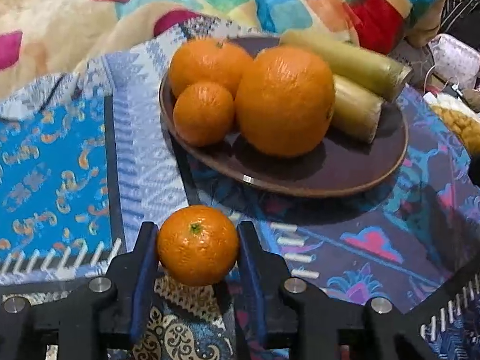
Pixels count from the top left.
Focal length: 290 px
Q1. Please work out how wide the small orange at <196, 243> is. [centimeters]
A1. 3.2 cm.

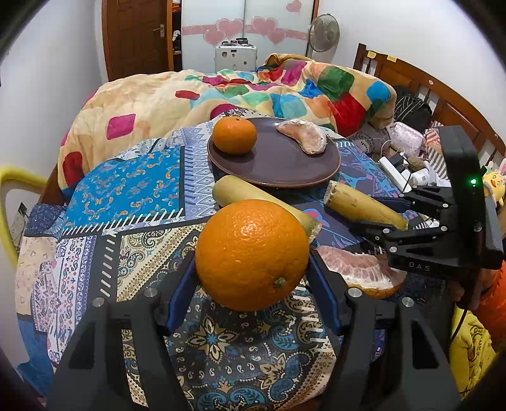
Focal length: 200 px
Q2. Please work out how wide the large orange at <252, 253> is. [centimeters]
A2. 6.0 cm.

